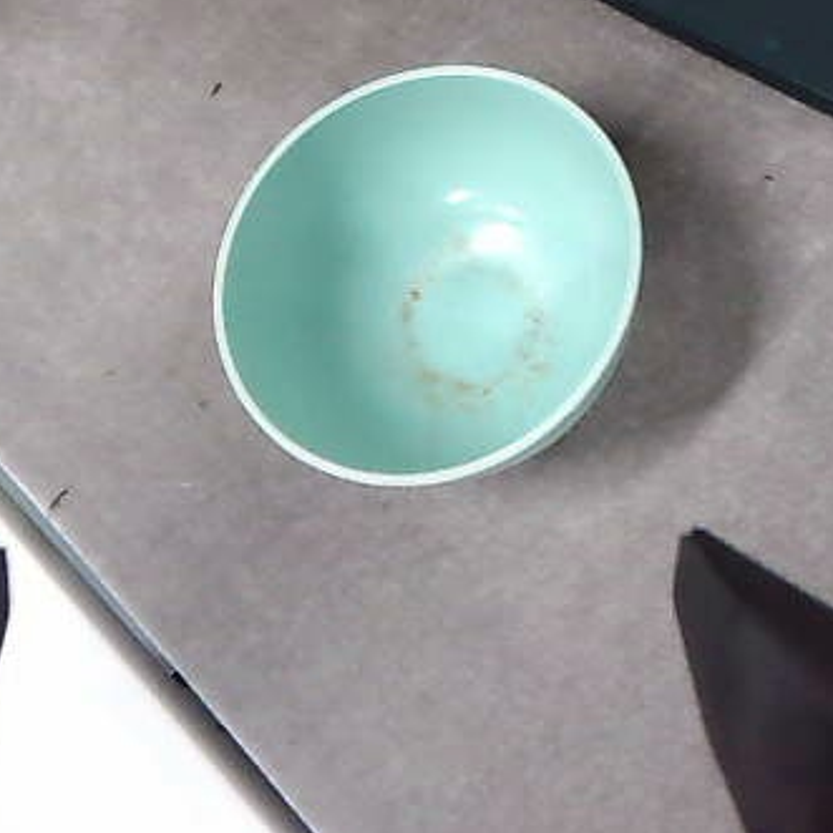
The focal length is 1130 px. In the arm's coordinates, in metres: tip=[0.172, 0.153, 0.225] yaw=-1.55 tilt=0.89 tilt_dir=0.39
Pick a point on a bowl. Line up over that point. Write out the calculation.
Bowl: pixel (424, 278)
Going straight down, the gripper lands at: (661, 723)
Offset right in the picture: about -0.057 m
Offset up in the picture: about 0.133 m
Picture right, in the arm's axes = (cos(yaw), sin(yaw)) = (cos(-1.55), sin(-1.55)) = (0.021, -1.000)
Picture up, in the arm's axes = (-sin(yaw), cos(yaw)) = (1.000, 0.021)
Move = offset right * picture right + offset up * picture up = -0.057 * (0.021, -1.000) + 0.133 * (1.000, 0.021) = (0.132, 0.060) m
Goal = tip + move = (0.172, 0.153) + (0.132, 0.060) = (0.304, 0.213) m
Length of the move = sqrt(0.132^2 + 0.060^2) = 0.145 m
Already lined up (within 0.02 m)? 0.145 >= 0.02, so no
